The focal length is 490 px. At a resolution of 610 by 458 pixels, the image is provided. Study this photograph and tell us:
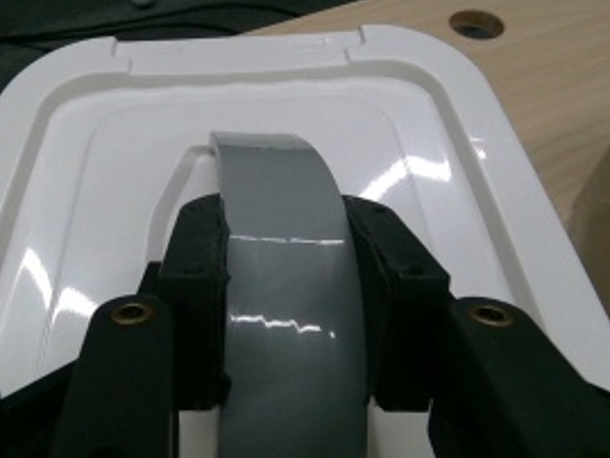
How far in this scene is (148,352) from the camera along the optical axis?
63 mm

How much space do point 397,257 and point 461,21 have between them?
47.6 centimetres

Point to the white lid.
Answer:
(46,236)

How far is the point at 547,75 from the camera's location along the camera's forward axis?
438mm

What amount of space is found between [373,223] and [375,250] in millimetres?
15

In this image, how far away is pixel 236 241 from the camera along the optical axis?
0.098 metres

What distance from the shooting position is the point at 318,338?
9.1 cm

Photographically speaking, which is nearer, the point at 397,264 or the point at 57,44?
the point at 397,264

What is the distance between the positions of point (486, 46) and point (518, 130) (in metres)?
0.108

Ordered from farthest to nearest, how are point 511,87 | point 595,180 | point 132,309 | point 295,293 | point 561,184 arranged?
1. point 511,87
2. point 561,184
3. point 595,180
4. point 295,293
5. point 132,309

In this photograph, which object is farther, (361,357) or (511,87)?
(511,87)

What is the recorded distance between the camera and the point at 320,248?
0.101 m

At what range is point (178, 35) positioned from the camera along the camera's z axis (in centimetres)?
151.2

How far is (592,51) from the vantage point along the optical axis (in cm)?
46.0

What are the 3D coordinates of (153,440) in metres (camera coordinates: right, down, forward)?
(-0.016, 0.022, 0.050)

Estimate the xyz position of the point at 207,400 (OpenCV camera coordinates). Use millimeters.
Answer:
(-17, 29, 83)

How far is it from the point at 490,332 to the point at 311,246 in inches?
1.52

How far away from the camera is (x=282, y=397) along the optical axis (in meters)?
0.087
